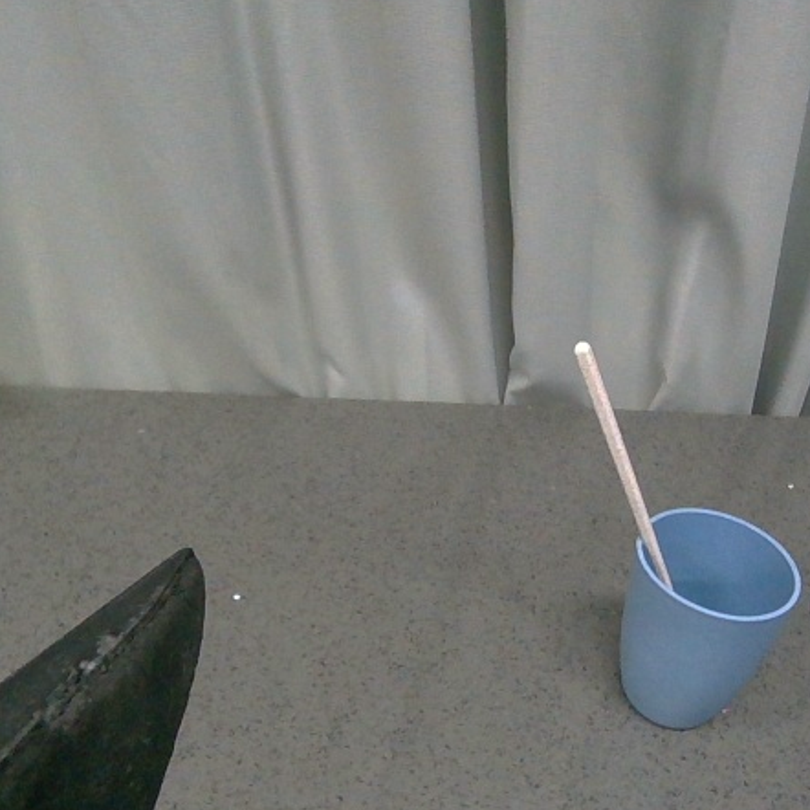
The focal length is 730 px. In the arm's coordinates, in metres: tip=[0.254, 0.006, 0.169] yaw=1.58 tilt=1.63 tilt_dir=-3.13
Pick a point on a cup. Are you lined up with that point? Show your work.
Cup: at (706, 614)
Spot straight below the gripper: below the image
Offset right in the image ~ 0.114 m
Offset up in the image ~ 0.172 m
Image right, in the arm's axes = (cos(yaw), sin(yaw)) = (cos(1.58), sin(1.58)) = (-0.009, 1.000)
Image up, in the arm's axes = (-sin(yaw), cos(yaw)) = (-1.000, -0.009)
Move = offset right * image right + offset up * image up = 0.114 * (-0.009, 1.000) + 0.172 * (-1.000, -0.009) = (-0.173, 0.112) m
New position = tip + move = (0.254, 0.006) + (-0.173, 0.112) = (0.081, 0.118) m
Length of the move = sqrt((-0.173)**2 + 0.112**2) = 0.206 m
Lined up (within 0.02 m)? 0.206 >= 0.02, so no
